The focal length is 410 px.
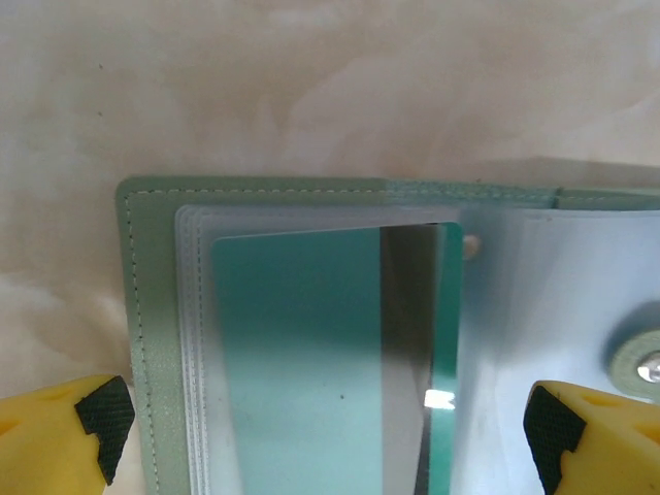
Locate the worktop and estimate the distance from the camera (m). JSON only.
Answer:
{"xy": [309, 93], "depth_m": 0.089}

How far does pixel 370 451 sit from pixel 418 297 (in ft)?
0.14

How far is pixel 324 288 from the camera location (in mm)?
90

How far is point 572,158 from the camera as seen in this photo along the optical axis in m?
0.10

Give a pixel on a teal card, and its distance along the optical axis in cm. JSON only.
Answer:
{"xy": [299, 361], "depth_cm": 9.6}

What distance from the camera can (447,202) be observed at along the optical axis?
100 mm

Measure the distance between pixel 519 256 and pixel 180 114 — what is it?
89 mm

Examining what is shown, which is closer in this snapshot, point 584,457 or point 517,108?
point 584,457

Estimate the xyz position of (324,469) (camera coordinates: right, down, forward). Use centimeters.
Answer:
(0.0, 5.7, 10.5)

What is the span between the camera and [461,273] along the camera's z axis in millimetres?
91

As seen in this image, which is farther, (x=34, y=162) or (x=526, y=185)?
(x=526, y=185)

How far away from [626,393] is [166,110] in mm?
144

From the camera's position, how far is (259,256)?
0.09m

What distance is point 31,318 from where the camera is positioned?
0.303 ft

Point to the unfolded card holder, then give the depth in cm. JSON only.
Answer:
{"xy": [143, 309], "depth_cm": 9.6}

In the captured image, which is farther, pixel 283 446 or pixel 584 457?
pixel 283 446

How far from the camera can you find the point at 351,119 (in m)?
0.09

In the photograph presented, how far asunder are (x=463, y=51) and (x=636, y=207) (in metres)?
0.07

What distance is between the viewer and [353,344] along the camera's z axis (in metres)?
0.10

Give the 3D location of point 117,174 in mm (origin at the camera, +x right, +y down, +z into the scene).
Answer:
(-44, -16, 87)
